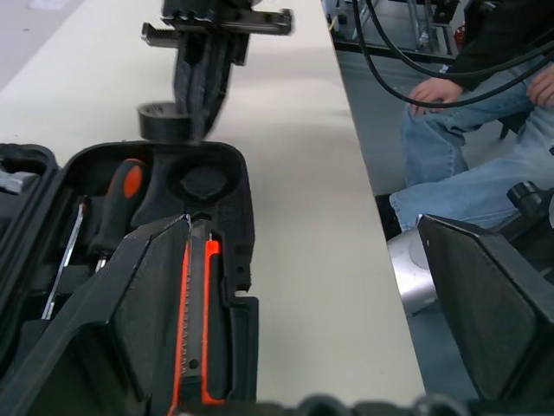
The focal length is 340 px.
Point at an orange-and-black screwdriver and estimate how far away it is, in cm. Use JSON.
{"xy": [130, 181], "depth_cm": 25.2}
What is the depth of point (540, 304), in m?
0.06
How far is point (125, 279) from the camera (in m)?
0.07
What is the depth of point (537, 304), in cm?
6.0
